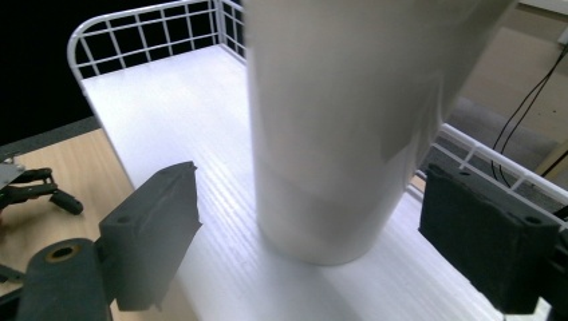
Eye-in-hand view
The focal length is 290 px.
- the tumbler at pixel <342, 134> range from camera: 102 millimeters
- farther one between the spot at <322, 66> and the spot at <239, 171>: the spot at <239, 171>
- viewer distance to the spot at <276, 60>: 98 millimeters
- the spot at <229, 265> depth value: 155 millimeters
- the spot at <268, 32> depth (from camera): 95 millimeters
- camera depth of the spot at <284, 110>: 107 millimeters
